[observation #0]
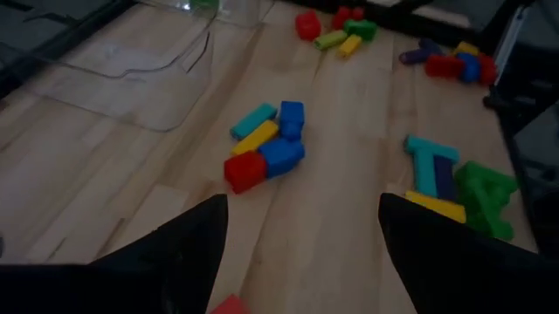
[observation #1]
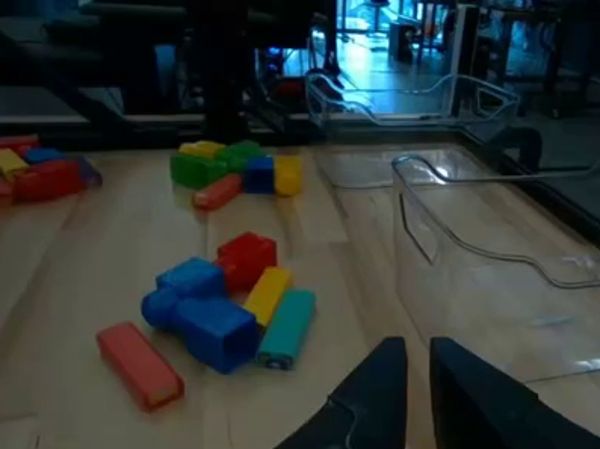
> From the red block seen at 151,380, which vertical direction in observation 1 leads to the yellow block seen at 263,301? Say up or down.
up
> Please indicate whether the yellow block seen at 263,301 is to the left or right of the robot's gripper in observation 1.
left
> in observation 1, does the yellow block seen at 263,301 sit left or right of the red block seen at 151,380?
right
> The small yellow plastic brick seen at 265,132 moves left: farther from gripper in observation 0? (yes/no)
Yes
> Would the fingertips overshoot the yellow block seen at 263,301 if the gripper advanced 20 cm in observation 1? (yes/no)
No
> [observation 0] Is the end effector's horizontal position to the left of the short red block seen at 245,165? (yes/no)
No
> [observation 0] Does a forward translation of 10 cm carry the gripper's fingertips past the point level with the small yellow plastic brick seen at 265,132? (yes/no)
No
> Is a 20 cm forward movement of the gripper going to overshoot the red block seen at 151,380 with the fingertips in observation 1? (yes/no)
Yes
